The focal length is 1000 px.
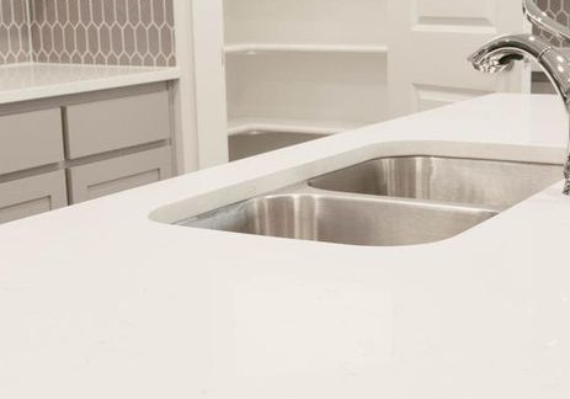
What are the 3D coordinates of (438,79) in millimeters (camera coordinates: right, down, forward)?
(521, -406, 3370)

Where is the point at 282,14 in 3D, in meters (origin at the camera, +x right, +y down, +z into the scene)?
(-0.01, -0.83, 4.44)

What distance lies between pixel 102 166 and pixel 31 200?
1.00 ft

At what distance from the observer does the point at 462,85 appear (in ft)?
10.9

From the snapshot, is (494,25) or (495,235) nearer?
(495,235)

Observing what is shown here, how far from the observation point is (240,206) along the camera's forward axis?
4.88 feet

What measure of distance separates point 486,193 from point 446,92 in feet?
5.61

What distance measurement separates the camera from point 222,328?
86cm

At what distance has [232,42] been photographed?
450 cm

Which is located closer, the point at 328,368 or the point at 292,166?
the point at 328,368

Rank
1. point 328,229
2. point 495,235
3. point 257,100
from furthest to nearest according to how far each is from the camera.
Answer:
point 257,100 → point 328,229 → point 495,235

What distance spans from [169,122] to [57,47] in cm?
61

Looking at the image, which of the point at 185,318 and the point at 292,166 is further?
the point at 292,166

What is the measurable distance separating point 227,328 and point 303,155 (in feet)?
2.79

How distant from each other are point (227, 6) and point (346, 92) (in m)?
0.67

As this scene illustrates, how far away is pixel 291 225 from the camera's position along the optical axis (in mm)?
1553

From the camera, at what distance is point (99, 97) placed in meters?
3.13

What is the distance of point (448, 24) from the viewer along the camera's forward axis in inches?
131

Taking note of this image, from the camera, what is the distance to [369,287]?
97cm

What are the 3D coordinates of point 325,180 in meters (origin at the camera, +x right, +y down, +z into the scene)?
(0.07, -0.03, 1.68)

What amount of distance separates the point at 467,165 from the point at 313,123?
2719 millimetres

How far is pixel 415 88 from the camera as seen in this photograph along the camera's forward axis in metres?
3.46

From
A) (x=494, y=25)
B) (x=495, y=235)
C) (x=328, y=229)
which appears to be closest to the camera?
(x=495, y=235)
